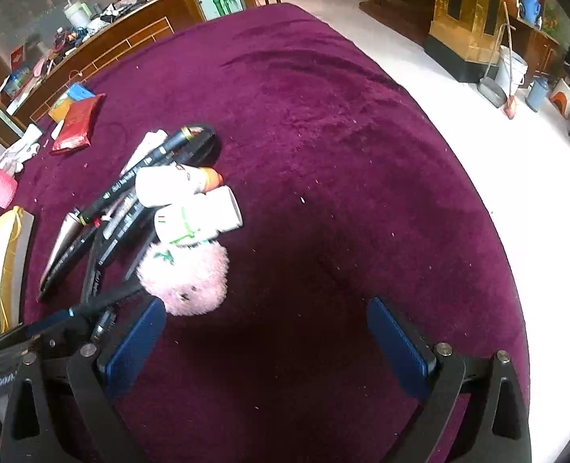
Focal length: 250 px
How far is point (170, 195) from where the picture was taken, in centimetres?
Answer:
15.7 centimetres
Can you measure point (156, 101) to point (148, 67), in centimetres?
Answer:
18.3 centimetres
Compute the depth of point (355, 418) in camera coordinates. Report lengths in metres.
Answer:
0.117 metres
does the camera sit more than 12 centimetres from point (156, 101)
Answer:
Yes
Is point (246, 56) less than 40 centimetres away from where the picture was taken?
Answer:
Yes
